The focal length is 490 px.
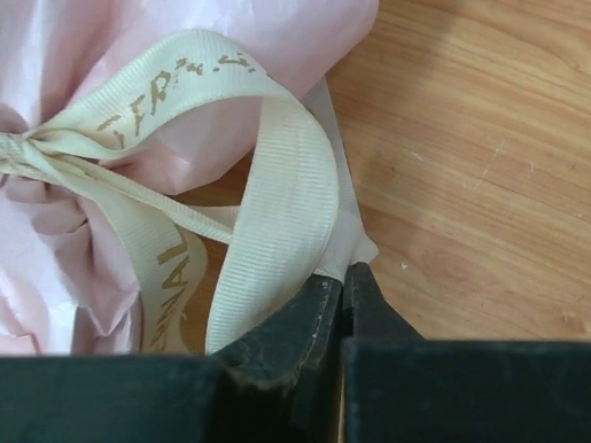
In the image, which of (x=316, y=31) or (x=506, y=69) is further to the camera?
(x=506, y=69)

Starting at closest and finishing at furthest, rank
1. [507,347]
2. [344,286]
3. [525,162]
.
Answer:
1. [507,347]
2. [344,286]
3. [525,162]

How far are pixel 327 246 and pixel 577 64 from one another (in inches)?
4.84

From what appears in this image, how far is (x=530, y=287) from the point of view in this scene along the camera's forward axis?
16.7 cm

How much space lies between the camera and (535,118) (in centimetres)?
17.0

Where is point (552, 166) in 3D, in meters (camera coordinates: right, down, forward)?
(0.094, -0.020, 0.168)

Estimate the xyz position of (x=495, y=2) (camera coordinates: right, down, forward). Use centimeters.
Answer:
(7.6, -8.3, 17.6)

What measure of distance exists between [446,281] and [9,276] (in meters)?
0.130

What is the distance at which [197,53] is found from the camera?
0.434 feet

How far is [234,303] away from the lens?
0.396ft

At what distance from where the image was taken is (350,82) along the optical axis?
0.602 feet

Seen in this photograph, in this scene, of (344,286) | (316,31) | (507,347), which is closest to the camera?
(507,347)

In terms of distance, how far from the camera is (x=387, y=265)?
176 mm

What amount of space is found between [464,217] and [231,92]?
0.310 ft

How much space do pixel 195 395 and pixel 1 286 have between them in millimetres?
113

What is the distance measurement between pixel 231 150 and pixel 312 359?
9.3 cm

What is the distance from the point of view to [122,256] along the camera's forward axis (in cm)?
13.5

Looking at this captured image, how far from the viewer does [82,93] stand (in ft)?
0.497

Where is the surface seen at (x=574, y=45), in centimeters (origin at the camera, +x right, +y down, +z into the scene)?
(10.4, -6.6, 16.9)

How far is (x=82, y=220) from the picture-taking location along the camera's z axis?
0.140 metres

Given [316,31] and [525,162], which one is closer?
[316,31]

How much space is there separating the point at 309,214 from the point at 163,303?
0.048 m

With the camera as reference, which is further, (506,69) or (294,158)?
(506,69)
